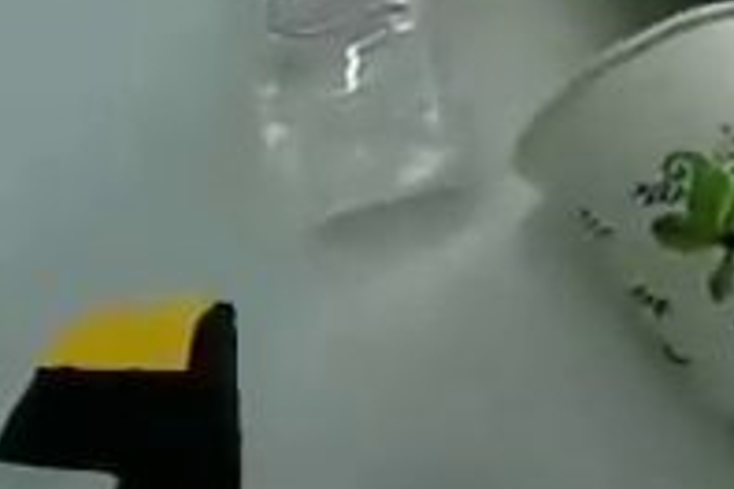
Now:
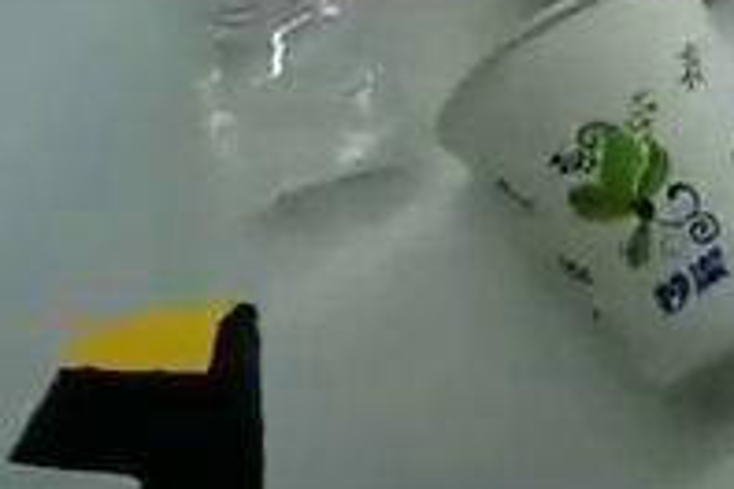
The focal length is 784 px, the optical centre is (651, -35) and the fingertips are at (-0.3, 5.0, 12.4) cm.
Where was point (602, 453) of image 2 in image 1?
[660, 485]
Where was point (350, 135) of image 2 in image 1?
[417, 153]
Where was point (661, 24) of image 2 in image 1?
out of view
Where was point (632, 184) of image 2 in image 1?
[719, 216]
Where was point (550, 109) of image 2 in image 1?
[635, 137]
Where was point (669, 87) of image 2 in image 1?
out of view
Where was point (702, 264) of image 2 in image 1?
out of view
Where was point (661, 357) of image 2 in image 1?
[732, 387]
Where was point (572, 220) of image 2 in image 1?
[655, 250]
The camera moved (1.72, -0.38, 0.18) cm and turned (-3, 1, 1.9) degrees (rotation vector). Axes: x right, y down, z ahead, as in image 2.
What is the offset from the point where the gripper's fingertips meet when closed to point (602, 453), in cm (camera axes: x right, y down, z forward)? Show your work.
Match in image 1: (660, 485)
Lens distortion: too large to triangulate
Depth by eye ≈ 16.8 cm
Right of the camera ≈ -1.2 cm
Down from the camera ≈ 12.2 cm
From the fingertips = (right, down, depth) - fingertips = (-1.2, 12.2, 16.8) - (-0.3, 5.0, 12.4) = (-0.9, 7.2, 4.4) cm
Between the fingers? no
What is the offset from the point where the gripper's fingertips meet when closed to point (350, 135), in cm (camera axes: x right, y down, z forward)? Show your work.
Match in image 1: (417, 153)
Lens distortion: too large to triangulate
Depth by eye ≈ 20.4 cm
Right of the camera ≈ -8.4 cm
Down from the camera ≈ 4.7 cm
From the fingertips = (right, down, depth) - fingertips = (-8.4, 4.7, 20.4) - (-0.3, 5.0, 12.4) = (-8.1, -0.3, 8.0) cm
Between the fingers? no
